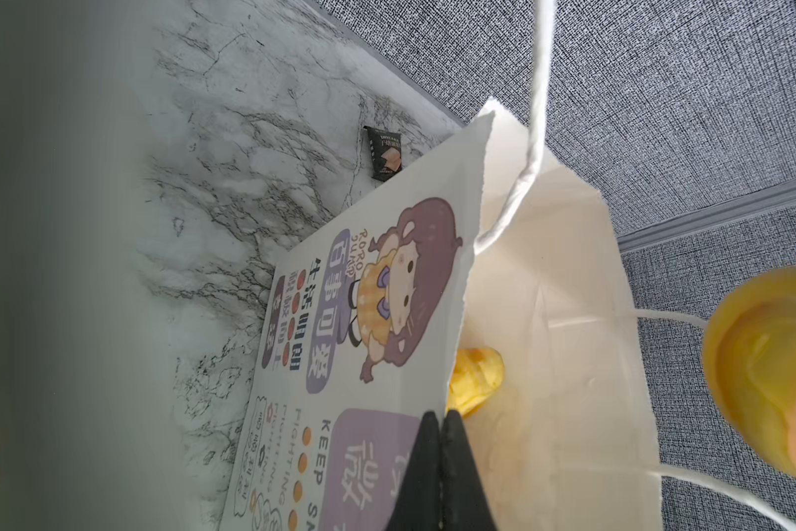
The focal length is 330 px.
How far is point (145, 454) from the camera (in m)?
0.234
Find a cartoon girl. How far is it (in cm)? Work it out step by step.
Pixel: (397, 292)
Endpoints: (367, 353), (438, 198)
Size in pixels = √((438 − 367)² + (353 − 198)²) = 170 px
True size ≈ 6.7 cm
Depth = focal length × true size / size in pixels = 330 × 6.7 / 170 = 13.0 cm
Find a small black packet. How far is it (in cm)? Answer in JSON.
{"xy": [384, 141], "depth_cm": 44.6}
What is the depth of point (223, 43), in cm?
35.5
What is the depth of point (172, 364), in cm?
25.7
